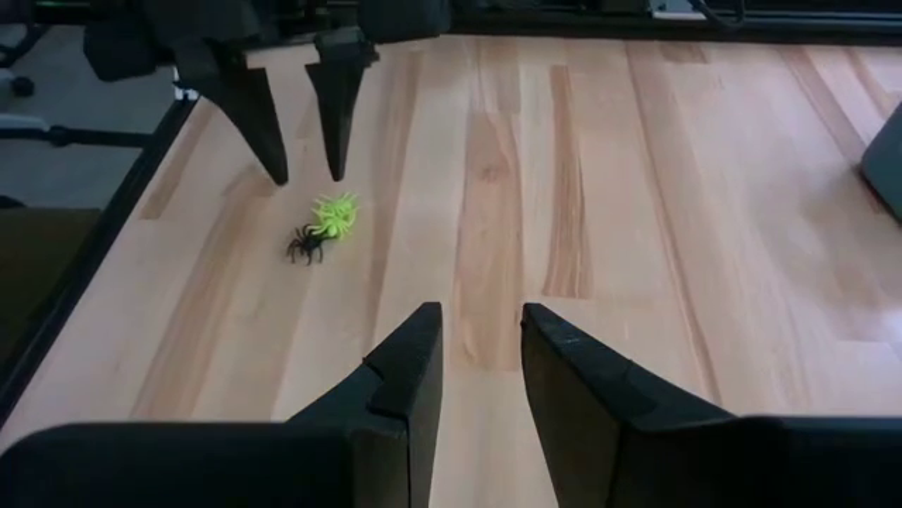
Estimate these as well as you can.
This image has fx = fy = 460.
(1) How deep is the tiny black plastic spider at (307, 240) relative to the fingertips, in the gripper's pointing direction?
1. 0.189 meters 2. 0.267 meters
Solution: 1
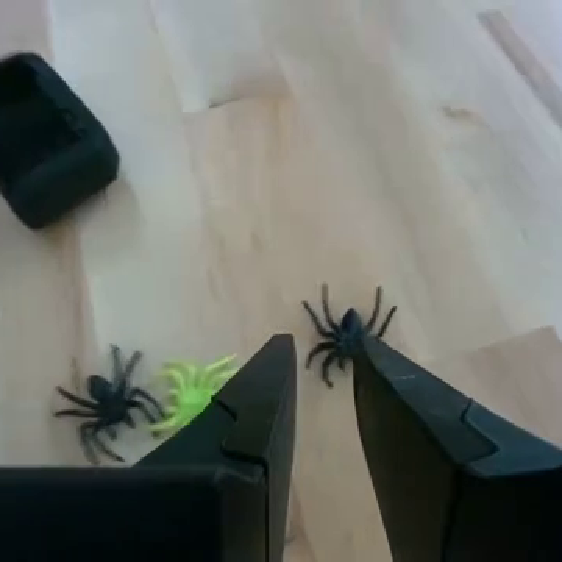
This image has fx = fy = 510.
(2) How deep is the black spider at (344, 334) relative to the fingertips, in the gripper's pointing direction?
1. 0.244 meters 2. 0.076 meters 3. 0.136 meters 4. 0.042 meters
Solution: 4
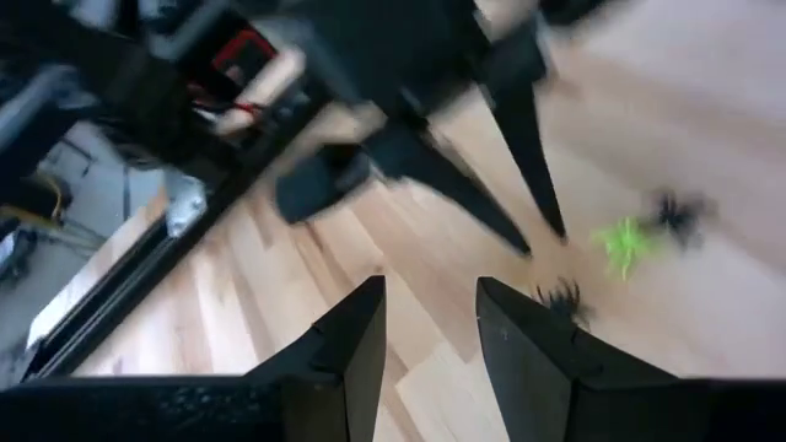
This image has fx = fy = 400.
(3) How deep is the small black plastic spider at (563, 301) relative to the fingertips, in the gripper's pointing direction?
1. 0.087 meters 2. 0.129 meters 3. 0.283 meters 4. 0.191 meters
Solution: 1
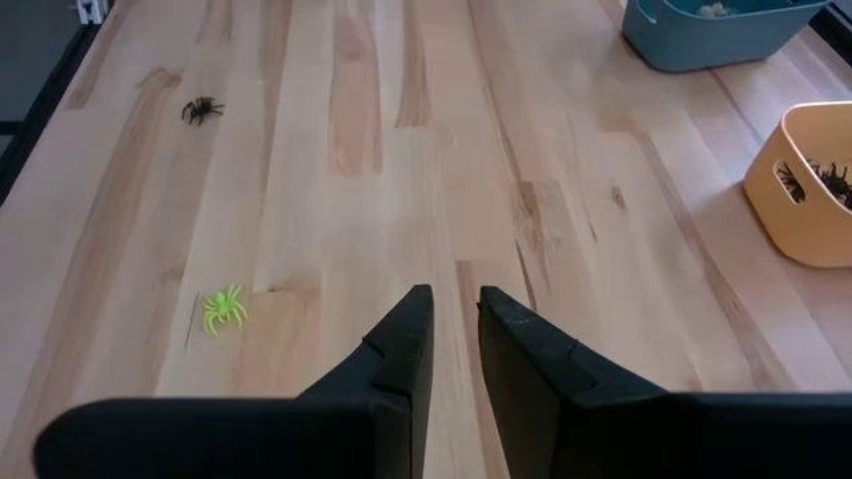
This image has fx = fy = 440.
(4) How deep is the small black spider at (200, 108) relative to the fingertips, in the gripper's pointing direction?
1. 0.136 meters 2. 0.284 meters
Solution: 2
